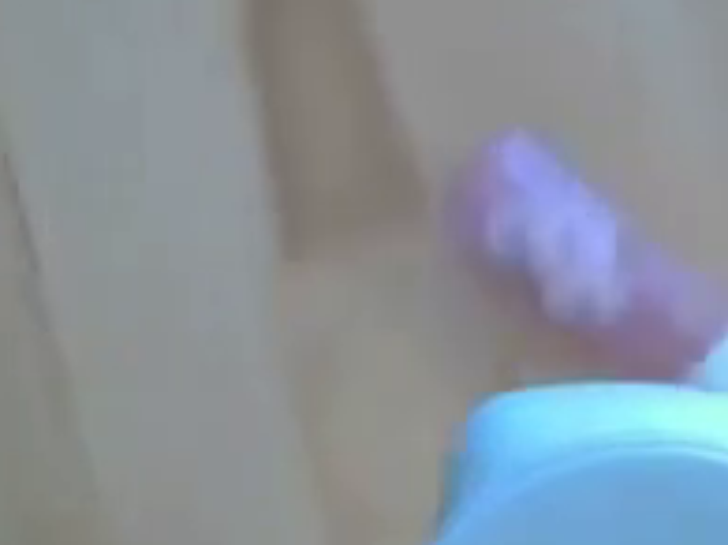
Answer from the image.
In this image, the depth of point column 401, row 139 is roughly two hundred forty-seven millimetres.
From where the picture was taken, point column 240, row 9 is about two hundred sixty-six millimetres away.
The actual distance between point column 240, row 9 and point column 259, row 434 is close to ninety millimetres.
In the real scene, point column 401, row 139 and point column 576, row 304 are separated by fifty-one millimetres, point to point.
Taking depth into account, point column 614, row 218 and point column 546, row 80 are thirty-two millimetres apart.
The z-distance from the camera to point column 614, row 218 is two hundred twenty-nine millimetres.
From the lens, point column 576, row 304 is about two hundred twenty-three millimetres away.
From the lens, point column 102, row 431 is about two hundred fifty-one millimetres away.
